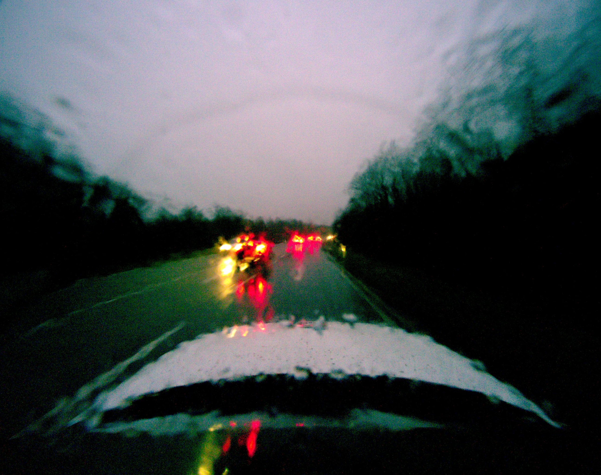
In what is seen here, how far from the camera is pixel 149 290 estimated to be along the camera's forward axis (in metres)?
6.89

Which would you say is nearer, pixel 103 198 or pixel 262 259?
pixel 262 259

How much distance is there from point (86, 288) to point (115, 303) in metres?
3.14

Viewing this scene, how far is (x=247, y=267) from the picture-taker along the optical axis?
11.4 metres

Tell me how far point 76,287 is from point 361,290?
30.4 ft

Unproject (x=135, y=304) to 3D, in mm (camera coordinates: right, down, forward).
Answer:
(-4078, 1618, 5412)

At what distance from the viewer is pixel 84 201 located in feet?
83.8

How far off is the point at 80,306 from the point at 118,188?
114ft

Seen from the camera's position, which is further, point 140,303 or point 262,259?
point 262,259

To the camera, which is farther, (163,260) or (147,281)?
(163,260)

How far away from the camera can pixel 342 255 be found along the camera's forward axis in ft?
53.5

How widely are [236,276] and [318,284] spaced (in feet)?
12.5

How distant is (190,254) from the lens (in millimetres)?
23342

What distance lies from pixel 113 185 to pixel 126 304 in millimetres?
34932

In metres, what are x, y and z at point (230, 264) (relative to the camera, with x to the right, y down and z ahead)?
(-3.77, 1.43, 11.36)

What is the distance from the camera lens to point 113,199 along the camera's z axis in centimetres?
3159

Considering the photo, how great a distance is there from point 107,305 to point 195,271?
5179 millimetres

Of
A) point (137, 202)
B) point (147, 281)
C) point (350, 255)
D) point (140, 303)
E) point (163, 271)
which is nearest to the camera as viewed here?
point (140, 303)

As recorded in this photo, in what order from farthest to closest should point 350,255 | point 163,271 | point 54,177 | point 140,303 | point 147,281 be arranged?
point 54,177
point 350,255
point 163,271
point 147,281
point 140,303

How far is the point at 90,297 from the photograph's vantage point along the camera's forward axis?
6055 millimetres

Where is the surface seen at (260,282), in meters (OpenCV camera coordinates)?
(-2.28, 2.34, 11.49)

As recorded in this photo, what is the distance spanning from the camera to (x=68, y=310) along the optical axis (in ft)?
15.9

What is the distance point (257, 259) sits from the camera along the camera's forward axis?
1149 centimetres
